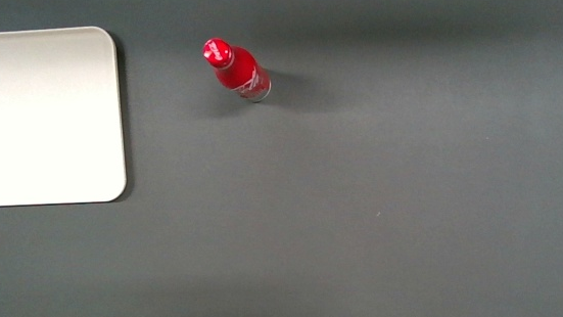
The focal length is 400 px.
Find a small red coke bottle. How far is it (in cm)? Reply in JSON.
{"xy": [238, 68], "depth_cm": 44.1}
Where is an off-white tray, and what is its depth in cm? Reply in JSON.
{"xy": [46, 116], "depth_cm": 60.5}
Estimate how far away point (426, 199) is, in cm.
58.8
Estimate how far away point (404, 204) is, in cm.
59.0
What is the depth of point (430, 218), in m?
0.59
